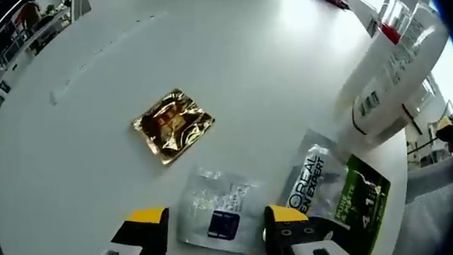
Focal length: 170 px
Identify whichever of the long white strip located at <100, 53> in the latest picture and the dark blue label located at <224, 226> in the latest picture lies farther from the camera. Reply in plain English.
Probably the long white strip.
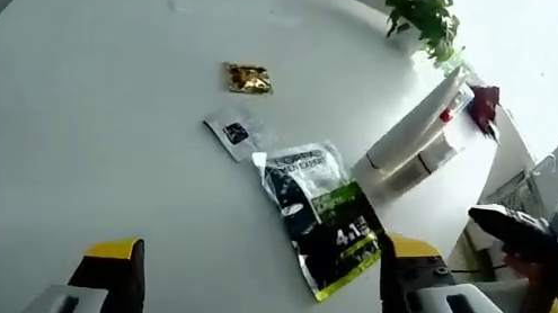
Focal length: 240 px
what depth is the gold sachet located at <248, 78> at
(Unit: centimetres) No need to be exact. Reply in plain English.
Its depth is about 33 centimetres.
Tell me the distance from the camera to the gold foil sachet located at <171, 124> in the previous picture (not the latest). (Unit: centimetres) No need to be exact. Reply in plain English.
Close to 16 centimetres.
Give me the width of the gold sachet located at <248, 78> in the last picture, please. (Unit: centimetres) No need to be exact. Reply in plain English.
I'd put it at 6 centimetres.
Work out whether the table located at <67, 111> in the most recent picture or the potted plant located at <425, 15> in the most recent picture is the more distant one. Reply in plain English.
The more distant is the potted plant.
